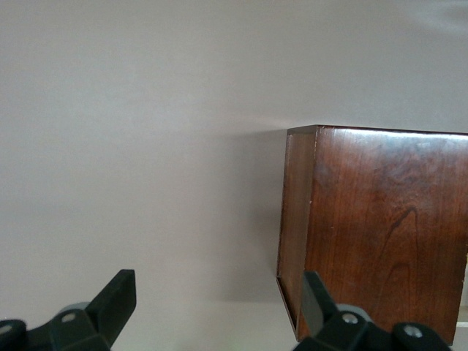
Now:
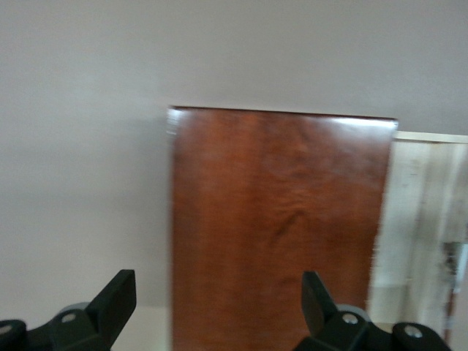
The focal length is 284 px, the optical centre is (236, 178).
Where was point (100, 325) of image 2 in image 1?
on the gripper
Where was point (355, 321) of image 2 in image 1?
on the gripper
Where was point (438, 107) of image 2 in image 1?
out of view
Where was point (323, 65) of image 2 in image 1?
[392, 89]
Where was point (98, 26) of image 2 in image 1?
[204, 55]
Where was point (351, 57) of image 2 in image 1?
[415, 83]
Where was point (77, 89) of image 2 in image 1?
[181, 108]
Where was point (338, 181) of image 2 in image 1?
[442, 183]
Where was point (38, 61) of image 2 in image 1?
[149, 84]
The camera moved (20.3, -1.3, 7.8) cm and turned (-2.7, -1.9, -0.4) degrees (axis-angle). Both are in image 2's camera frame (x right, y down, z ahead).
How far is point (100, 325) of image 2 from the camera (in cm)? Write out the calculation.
In image 1: it moves with the camera, so can't triangulate
Estimated depth ≈ 11.6 cm
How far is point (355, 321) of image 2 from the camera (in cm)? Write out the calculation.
In image 1: it moves with the camera, so can't triangulate
Estimated depth ≈ 10.3 cm
